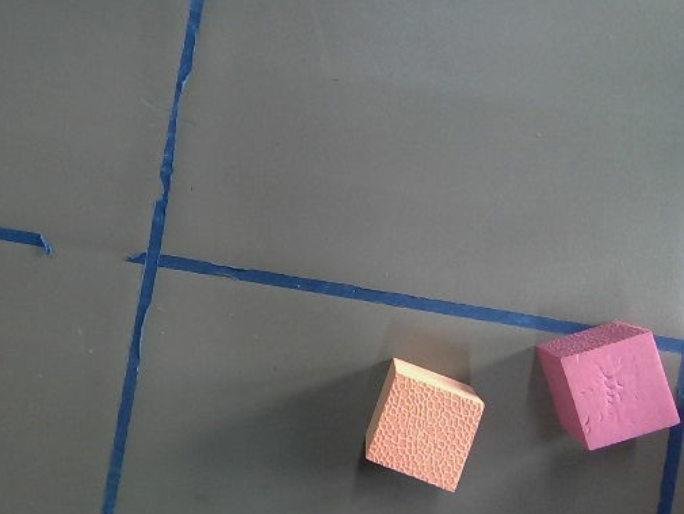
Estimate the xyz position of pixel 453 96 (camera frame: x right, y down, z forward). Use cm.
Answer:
(8.2, -11.8, 46.3)

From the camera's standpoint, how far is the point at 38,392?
47.7 centimetres

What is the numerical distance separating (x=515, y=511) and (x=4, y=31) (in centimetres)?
53.0

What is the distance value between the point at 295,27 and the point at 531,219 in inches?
8.90

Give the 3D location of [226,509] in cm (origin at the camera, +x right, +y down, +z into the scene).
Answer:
(-8.6, 18.8, 46.9)

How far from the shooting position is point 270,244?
0.469 meters

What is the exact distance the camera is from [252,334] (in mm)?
469

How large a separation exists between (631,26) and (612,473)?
32.4cm

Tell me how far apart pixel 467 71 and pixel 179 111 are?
0.718 ft

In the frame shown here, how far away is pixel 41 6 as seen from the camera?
1.570ft

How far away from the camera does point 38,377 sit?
1.564ft

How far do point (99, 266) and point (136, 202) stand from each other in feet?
0.184

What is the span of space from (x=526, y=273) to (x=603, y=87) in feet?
0.481

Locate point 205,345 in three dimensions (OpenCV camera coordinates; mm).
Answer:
(-103, 66, 471)

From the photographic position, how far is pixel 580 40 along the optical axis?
459 millimetres

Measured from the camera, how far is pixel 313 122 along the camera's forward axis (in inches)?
18.43

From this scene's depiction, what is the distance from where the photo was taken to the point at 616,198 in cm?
45.7

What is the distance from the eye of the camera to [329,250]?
1.532ft
